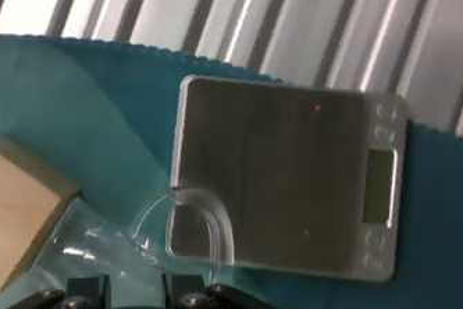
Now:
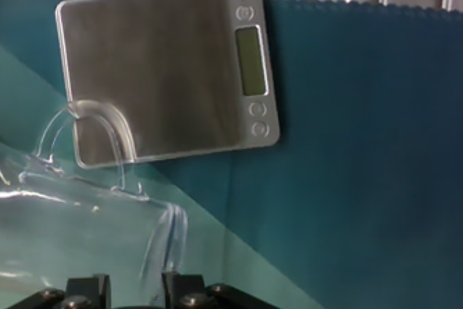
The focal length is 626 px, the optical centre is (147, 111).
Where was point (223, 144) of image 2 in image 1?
[328, 268]
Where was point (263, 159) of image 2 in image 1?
[366, 293]
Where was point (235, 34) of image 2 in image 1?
[369, 153]
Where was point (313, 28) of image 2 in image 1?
[451, 166]
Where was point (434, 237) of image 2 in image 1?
out of view
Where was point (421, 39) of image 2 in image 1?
out of view
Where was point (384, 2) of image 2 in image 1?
out of view
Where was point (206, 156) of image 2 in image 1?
[305, 275]
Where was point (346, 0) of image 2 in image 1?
out of view
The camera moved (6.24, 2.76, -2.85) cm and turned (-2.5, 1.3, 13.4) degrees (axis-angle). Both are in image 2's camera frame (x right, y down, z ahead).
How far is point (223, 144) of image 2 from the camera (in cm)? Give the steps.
Same point in image 1: (328, 268)
Lens distortion: small
Without the rotation = (328, 268) rotated by (2.5, -1.3, -13.4) degrees = (339, 195)
Disparity in x = 339 − 223 = 116 px
Pixels from centre = 339 − 147 = 192 px
Depth = (focal length × move right − pixels from centre × move ahead) ÷ disparity = (626 × 6.24 − 192 × (-2.85)) ÷ 116 = (3906.24 − (-547.2)) ÷ 116 = 4453.44 ÷ 116 = 38.4 cm
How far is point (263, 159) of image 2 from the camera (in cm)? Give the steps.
Same point in image 1: (366, 293)
Lens distortion: small
Without the rotation = (366, 293) rotated by (2.5, -1.3, -13.4) degrees = (381, 210)
Disparity in x = 381 − 263 = 118 px
Pixels from centre = 381 − 147 = 234 px
Depth = (focal length × move right − pixels from centre × move ahead) ÷ disparity = (626 × 6.24 − 234 × (-2.85)) ÷ 118 = (3906.24 − (-666.9)) ÷ 118 = 4573.14 ÷ 118 = 38.8 cm
